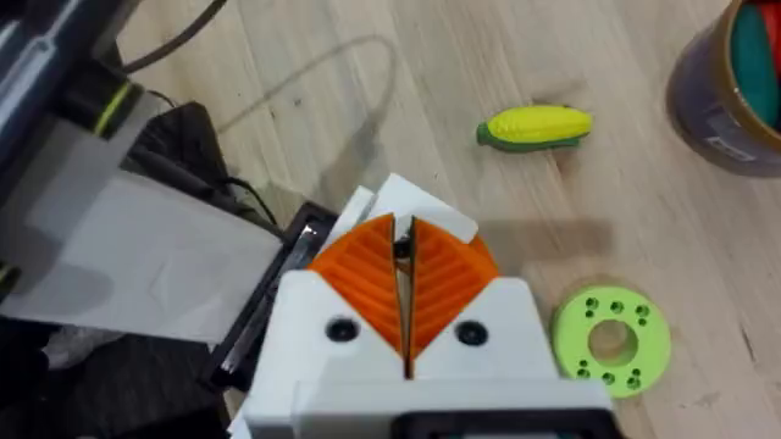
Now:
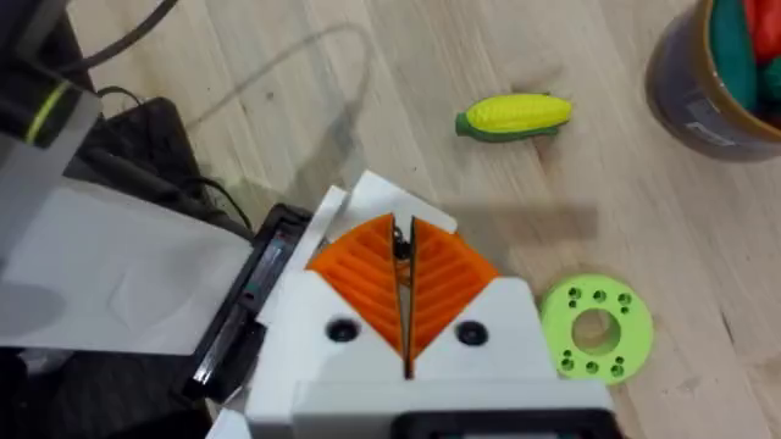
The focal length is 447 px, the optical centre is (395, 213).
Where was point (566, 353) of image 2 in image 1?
[582, 363]
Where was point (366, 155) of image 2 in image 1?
[389, 162]
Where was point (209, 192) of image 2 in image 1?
[237, 192]
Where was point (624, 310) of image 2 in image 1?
[641, 322]
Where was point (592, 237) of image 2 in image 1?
[610, 248]
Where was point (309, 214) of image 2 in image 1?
[335, 213]
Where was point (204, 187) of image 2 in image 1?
[233, 187]
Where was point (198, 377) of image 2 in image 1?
[225, 366]
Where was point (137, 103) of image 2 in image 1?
[171, 106]
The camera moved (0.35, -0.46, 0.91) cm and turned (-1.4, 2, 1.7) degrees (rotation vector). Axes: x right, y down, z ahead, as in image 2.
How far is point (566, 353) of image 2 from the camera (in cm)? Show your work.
In image 1: (582, 363)
Lens distortion: small
Corrected for the turn = (582, 363) rotated by (1.4, -2, -1.7) degrees = (567, 344)
Parallax in y = 344 − 353 = -9 px, too small to triangulate
Depth ≈ 35.9 cm
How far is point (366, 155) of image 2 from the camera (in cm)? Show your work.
In image 1: (389, 162)
Lens distortion: small
Corrected for the turn = (389, 162) rotated by (1.4, -2, -1.7) degrees = (372, 151)
Parallax in x = 372 − 366 = 6 px, too small to triangulate
Depth ≈ 38.9 cm
